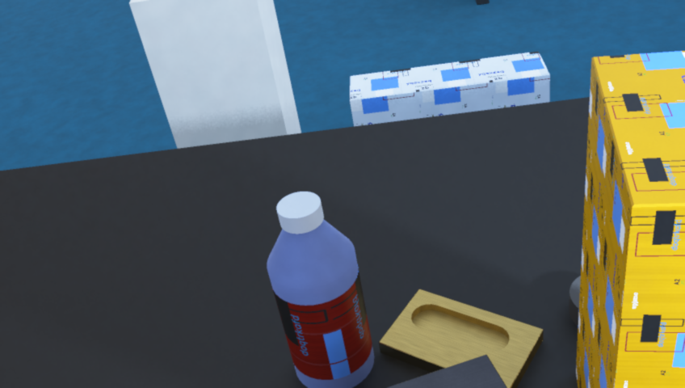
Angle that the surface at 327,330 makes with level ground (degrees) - 90°
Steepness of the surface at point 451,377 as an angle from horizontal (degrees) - 0°
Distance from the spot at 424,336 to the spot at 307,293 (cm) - 12.3 cm
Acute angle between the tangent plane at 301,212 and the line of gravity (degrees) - 88°
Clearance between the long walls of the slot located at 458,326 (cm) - 2.8 cm
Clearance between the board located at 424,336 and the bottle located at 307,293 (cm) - 0.5 cm
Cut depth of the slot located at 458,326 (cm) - 0.7 cm
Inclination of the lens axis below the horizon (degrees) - 35°
